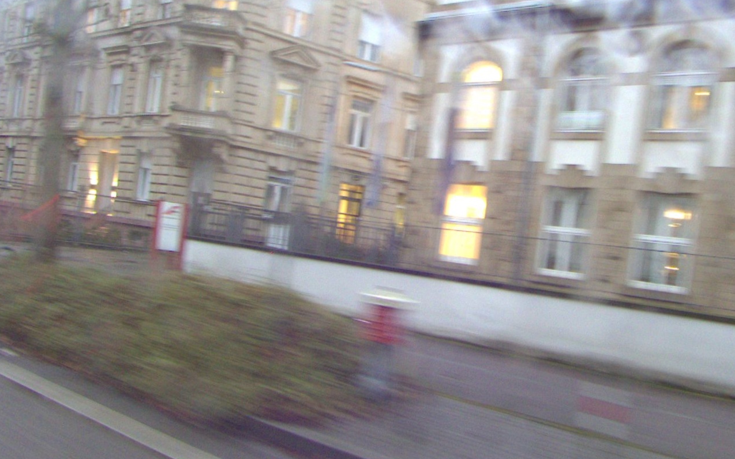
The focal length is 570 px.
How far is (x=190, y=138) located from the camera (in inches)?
960

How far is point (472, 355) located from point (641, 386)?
93.5 inches

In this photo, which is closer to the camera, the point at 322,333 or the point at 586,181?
the point at 322,333

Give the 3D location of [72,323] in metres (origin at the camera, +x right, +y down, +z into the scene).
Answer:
(-3.37, 1.07, 6.98)

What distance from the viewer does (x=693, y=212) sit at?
41.7 feet

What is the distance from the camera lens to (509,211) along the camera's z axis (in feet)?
49.8

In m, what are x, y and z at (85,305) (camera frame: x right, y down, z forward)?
(-3.35, 0.90, 7.21)

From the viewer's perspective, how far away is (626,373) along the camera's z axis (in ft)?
24.5

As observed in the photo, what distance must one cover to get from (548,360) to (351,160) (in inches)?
758

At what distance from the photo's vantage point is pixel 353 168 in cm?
2632

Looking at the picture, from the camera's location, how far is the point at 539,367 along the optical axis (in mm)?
7844

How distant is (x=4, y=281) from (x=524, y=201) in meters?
11.2

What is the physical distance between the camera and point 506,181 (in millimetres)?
15273

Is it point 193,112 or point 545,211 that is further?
point 193,112

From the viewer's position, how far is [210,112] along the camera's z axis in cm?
2333

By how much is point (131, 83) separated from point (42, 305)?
69.8 ft

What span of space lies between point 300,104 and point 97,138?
26.1 metres

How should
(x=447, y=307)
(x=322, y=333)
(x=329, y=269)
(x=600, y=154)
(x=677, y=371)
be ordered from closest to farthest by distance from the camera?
(x=322, y=333) → (x=677, y=371) → (x=447, y=307) → (x=329, y=269) → (x=600, y=154)

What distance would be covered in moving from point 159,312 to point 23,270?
368 cm

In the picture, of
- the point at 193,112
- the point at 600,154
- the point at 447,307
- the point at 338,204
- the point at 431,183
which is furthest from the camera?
the point at 338,204

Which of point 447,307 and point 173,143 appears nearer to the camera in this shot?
point 447,307

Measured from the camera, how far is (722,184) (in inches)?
478

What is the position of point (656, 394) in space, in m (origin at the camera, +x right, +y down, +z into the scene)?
(3.73, 2.05, 6.90)
